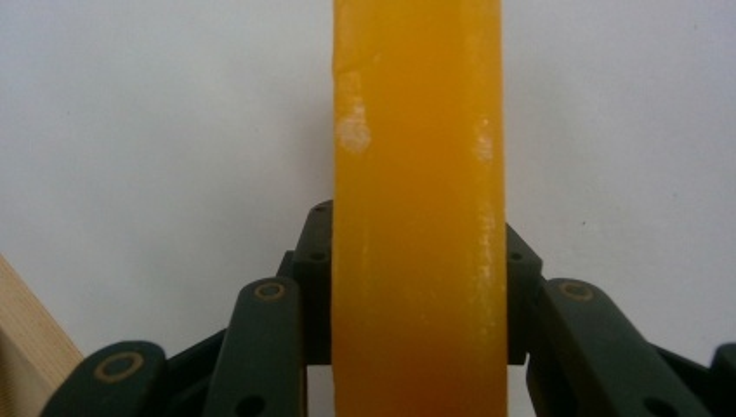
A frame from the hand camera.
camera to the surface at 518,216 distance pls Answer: 0.127 m.
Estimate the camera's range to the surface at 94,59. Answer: 0.129 m.
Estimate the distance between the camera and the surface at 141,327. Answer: 0.127 m.
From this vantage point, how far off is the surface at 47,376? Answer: 0.127 m.
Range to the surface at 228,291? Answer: 0.128 m.
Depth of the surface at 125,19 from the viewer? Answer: 0.129 m.
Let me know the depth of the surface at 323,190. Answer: 0.129 m.
